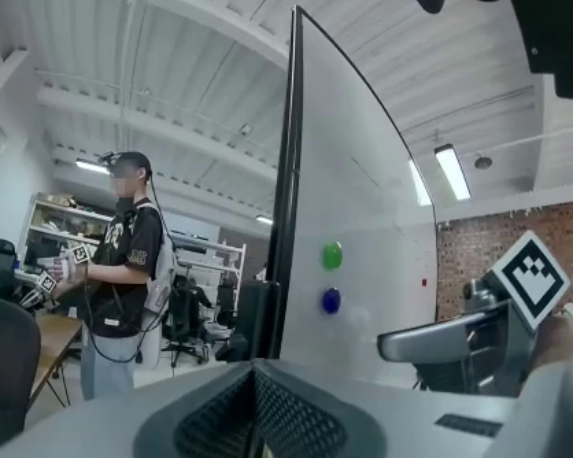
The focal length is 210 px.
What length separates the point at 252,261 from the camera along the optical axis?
4364mm

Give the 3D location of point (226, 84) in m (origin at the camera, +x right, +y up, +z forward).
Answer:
(-0.550, 1.487, 1.856)

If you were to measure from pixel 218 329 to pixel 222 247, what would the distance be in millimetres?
1715

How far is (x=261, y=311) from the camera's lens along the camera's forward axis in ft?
0.498

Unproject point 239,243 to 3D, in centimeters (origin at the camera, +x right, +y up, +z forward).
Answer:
(-103.7, -30.9, 445.6)

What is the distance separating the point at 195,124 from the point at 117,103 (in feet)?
3.380

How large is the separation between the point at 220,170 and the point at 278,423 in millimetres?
3670

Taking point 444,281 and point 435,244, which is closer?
point 435,244

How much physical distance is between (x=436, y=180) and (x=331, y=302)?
12.604 ft

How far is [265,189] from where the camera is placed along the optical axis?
13.039 feet

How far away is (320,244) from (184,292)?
271.4cm

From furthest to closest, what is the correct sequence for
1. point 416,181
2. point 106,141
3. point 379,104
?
1. point 106,141
2. point 416,181
3. point 379,104

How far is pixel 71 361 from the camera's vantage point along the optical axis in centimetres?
116.1

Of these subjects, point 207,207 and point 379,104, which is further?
point 207,207

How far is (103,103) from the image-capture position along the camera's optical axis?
1.748 meters

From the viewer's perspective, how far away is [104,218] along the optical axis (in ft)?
9.128

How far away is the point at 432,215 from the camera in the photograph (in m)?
1.078

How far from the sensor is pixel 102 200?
3.247 metres

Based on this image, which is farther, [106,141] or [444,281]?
[444,281]

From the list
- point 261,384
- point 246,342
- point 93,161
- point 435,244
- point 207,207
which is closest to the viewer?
point 261,384

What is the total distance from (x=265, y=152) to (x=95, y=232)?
10.682ft

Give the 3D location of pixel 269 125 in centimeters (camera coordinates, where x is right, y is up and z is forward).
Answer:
(-18.3, 127.6, 244.6)

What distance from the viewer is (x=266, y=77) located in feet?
5.891
